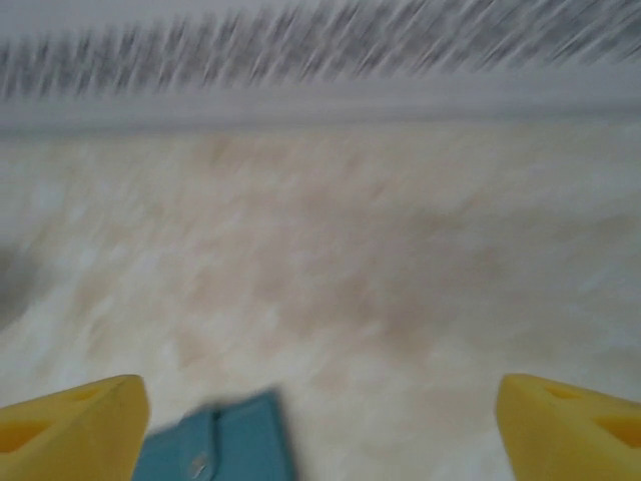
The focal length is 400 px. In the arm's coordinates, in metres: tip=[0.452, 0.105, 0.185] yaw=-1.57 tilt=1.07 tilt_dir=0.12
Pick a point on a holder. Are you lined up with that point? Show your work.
Holder: pixel (222, 447)
Going straight down, the gripper lands at: (386, 467)
Gap right in the picture ≈ -0.102 m
Gap up in the picture ≈ 0.013 m
Picture right, in the arm's axes = (cos(yaw), sin(yaw)) = (cos(-1.57), sin(-1.57)) = (0.001, -1.000)
Picture up, in the arm's axes = (-sin(yaw), cos(yaw)) = (1.000, 0.001)
Move = gap right × picture right + gap up × picture up = -0.102 × (0.001, -1.000) + 0.013 × (1.000, 0.001) = (0.013, 0.102) m
New position = tip + move = (0.452, 0.105) + (0.013, 0.102) = (0.465, 0.207) m
Distance to move = √(0.013² + 0.102²) = 0.103 m
Lined up (within 0.02 m)? 0.103 ≥ 0.02, so no
